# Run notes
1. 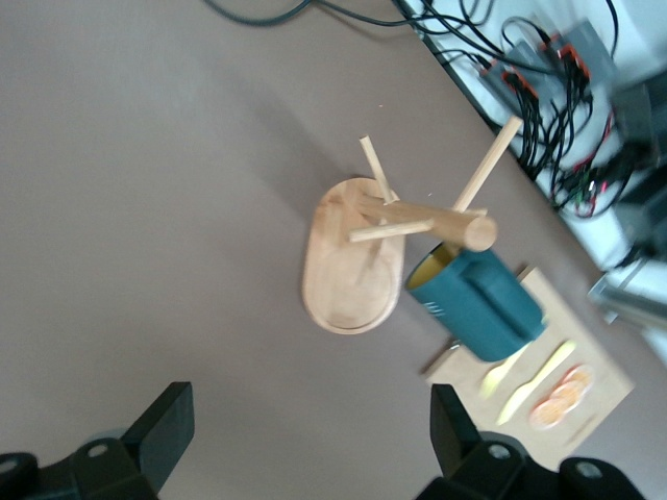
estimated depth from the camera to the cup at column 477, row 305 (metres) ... 0.320
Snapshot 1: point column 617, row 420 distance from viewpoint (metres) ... 0.743
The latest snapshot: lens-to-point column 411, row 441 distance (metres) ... 0.647
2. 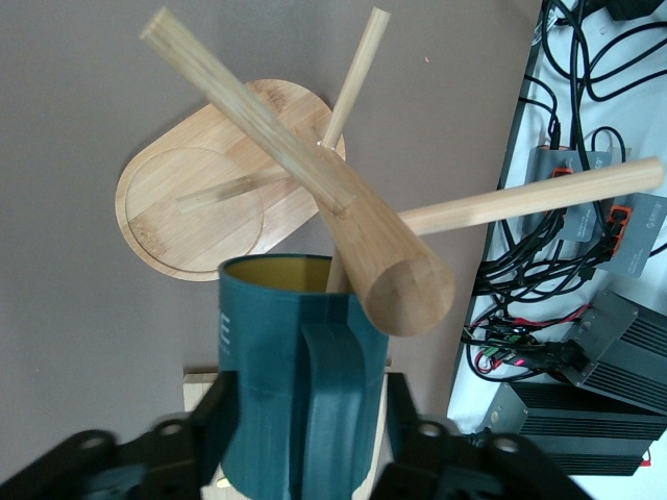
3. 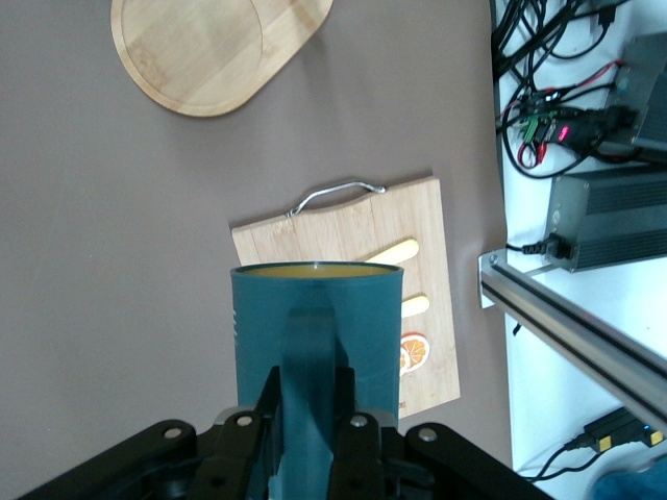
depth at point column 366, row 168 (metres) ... 0.451
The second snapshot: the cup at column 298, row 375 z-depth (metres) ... 0.141
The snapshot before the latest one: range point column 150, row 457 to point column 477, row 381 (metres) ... 0.518
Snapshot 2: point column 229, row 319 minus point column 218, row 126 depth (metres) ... -0.185
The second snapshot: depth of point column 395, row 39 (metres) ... 0.346
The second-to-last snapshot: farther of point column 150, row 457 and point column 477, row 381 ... point column 477, row 381
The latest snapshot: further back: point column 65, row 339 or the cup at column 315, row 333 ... point column 65, row 339
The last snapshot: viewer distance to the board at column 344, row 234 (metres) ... 0.453
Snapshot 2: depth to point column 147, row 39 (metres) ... 0.092
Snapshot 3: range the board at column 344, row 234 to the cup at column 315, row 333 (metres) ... 0.325
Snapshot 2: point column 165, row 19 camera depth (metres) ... 0.091
